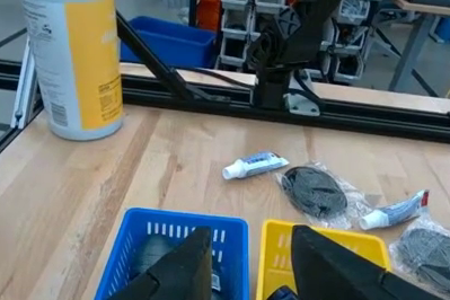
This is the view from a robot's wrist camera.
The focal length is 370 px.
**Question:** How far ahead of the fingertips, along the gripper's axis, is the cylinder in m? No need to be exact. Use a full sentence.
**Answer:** To be level with the cylinder, the gripper must still advance 0.36 meters.

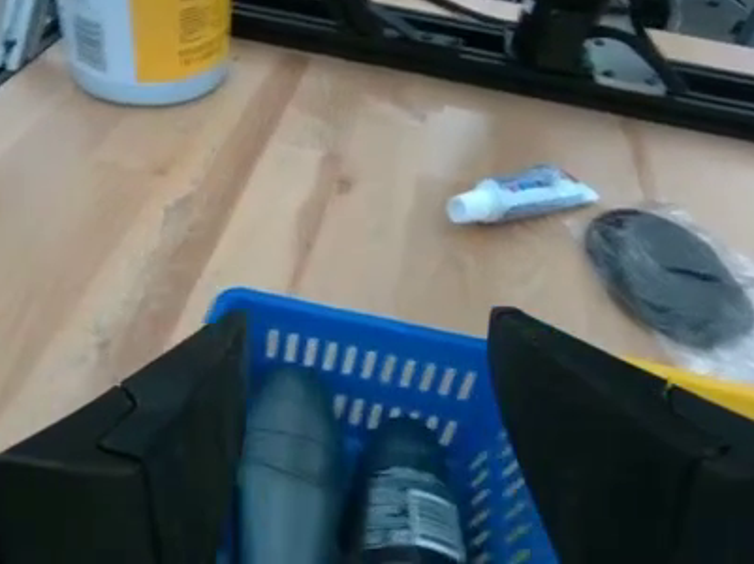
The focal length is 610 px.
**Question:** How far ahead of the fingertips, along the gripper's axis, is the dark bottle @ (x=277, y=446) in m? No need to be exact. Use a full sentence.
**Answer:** To be level with the dark bottle @ (x=277, y=446), the gripper must still advance 0.05 meters.

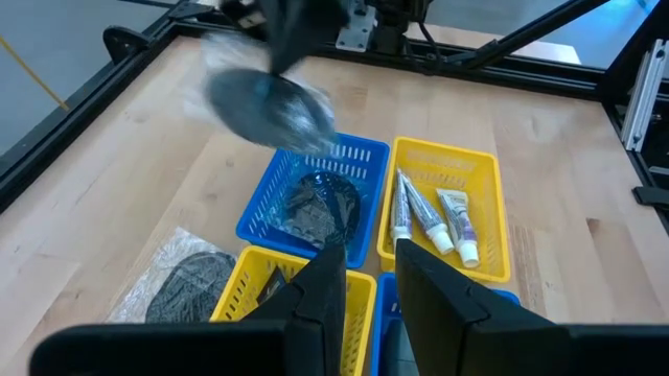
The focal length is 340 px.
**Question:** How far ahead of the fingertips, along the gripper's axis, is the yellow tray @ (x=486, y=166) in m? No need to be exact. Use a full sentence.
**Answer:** To be level with the yellow tray @ (x=486, y=166), the gripper must still advance 0.26 meters.

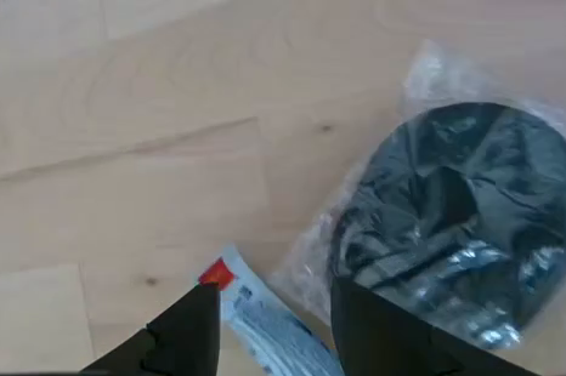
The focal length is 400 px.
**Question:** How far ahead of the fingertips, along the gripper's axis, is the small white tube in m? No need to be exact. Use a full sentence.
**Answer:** To be level with the small white tube, the gripper must still advance 0.04 meters.

